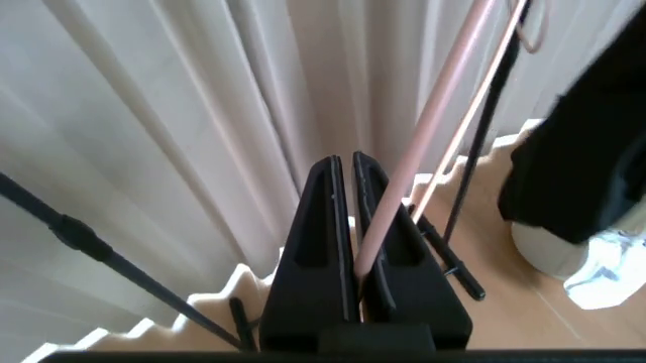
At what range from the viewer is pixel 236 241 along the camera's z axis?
39.25 inches

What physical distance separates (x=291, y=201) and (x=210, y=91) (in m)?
0.409

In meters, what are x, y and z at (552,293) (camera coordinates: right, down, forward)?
(0.741, 0.360, 1.043)

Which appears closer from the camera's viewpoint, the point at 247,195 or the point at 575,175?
the point at 575,175

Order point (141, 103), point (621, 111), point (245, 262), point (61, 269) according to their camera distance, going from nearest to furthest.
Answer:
point (621, 111)
point (141, 103)
point (61, 269)
point (245, 262)

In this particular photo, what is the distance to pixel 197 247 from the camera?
39.15 inches

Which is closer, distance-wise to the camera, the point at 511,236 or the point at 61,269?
the point at 61,269

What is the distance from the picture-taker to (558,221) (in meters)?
0.370

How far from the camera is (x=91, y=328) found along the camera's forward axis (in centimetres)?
108.5

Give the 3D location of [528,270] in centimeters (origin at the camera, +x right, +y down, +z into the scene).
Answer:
(70.2, 30.2, 110.4)

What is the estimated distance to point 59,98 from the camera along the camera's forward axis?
56.0 centimetres

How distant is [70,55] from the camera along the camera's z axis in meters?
0.527

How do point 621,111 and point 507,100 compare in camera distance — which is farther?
point 507,100

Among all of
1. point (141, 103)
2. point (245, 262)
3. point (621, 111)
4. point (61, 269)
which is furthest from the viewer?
point (245, 262)

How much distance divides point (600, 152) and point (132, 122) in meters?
0.719

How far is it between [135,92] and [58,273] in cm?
56.3

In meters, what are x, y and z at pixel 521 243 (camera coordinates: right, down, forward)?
(0.688, 0.214, 1.122)

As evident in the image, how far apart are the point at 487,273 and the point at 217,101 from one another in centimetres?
101.4

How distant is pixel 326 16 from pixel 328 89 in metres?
0.183

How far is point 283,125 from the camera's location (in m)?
0.773

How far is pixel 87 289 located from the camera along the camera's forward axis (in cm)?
91.6

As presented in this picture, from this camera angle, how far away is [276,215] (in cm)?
106.4

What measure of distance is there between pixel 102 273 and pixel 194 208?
0.316 m
